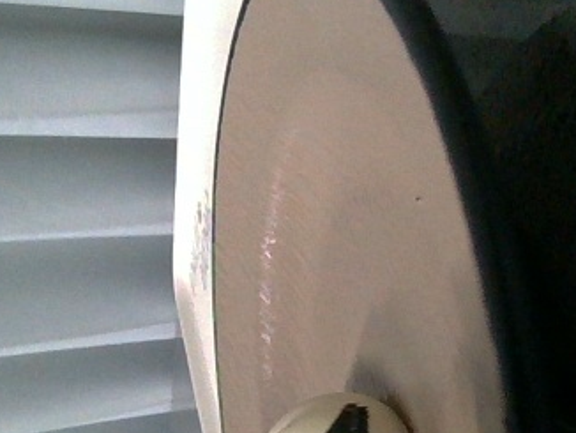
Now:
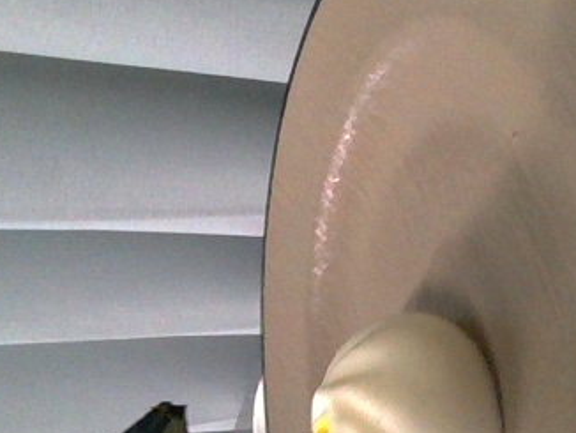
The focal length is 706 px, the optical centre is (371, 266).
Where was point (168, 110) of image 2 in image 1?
[79, 40]
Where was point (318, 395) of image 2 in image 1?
moved
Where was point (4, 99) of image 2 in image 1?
out of view
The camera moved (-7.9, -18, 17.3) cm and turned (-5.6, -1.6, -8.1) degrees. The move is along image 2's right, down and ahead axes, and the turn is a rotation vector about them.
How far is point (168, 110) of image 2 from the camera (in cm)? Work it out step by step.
In image 1: (79, 40)
Lens distortion: small
Without the rotation = (79, 40) rotated by (5.6, 1.6, 8.1) degrees = (131, -75)
Shift in y = -75 - 110 = -185 px
Pixels from centre = -75 - 266 = -341 px
Depth = (focal length * move down - pixels from centre * move ahead) / shift = (706 * (-18) - (-341) * 17.3) / (-185) = (-12708 - (-5899.3)) / (-185) = -6808.7 / (-185) = 36.8 cm
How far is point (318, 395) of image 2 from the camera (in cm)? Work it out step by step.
In image 1: it moved, so can't triangulate
Depth: about 17.5 cm
